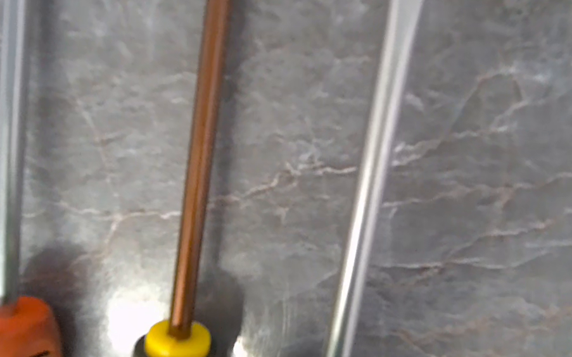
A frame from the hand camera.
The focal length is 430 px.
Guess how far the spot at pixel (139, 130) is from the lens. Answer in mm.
93
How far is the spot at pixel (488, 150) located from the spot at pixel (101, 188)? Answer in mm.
82
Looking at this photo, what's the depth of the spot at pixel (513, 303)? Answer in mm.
89
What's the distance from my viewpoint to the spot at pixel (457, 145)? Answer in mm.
85
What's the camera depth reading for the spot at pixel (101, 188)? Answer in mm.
96
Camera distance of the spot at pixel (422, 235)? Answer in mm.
89
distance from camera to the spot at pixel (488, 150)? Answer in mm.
84
